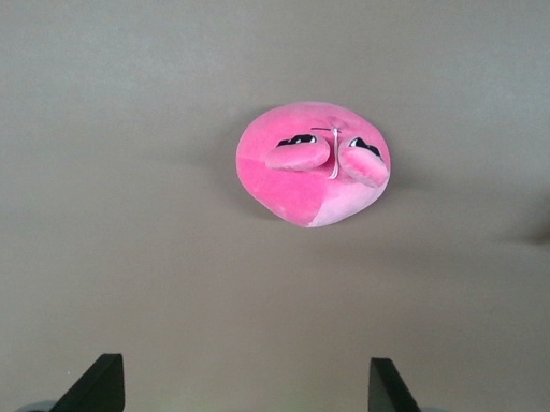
closer to camera (point (490, 200) vs point (304, 109)) = Point (304, 109)
closer to camera (point (188, 370) vs point (231, 6)) = Point (231, 6)
spatial distance point (102, 144) to point (462, 218) = 51.6 cm
